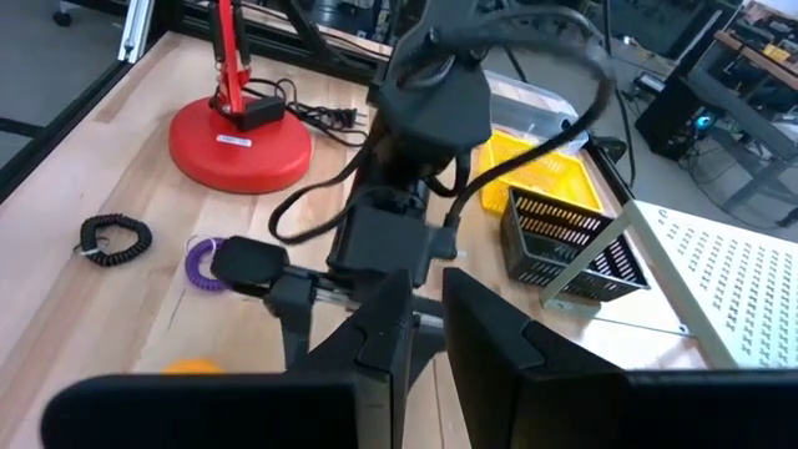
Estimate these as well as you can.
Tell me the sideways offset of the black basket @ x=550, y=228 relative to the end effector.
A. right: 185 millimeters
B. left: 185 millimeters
A. right: 185 millimeters
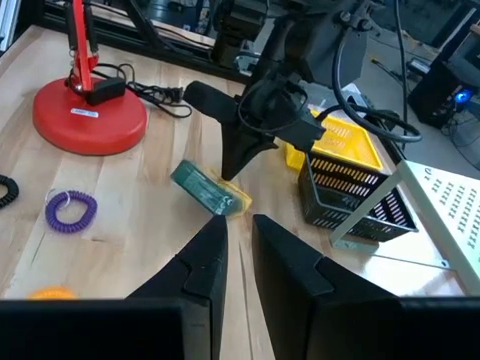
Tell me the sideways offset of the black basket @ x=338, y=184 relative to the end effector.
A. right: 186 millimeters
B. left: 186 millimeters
A. right: 186 millimeters
